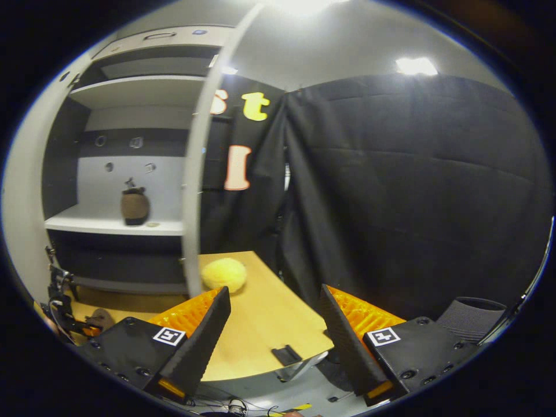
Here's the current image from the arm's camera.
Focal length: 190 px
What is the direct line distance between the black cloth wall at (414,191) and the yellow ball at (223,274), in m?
roughly 0.838 m
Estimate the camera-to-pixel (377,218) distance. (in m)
roughly 0.733 m
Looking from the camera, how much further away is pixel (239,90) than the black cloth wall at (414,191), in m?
roughly 0.384 m
